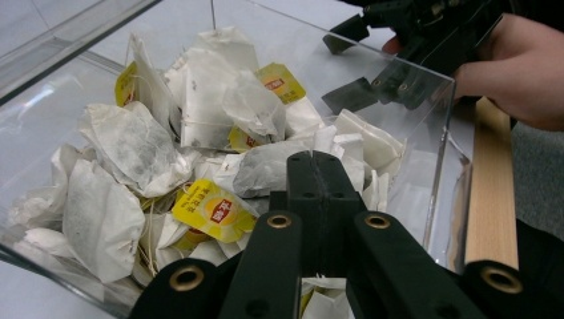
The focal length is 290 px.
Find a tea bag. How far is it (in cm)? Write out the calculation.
Position in the image: (103, 217)
Edge pixels: (88, 268), (112, 179)
Span in the image = sqrt((112 - 88)**2 + (268 - 179)**2) = 92 px
True span ~ 4.0 cm
Distance = focal length * true span / span in the image = 290 * 4.0 / 92 = 12.6 cm
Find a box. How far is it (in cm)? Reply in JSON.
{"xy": [41, 109], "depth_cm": 22.6}
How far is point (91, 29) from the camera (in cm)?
24.7
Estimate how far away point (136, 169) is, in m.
0.134
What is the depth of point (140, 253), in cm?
12.3
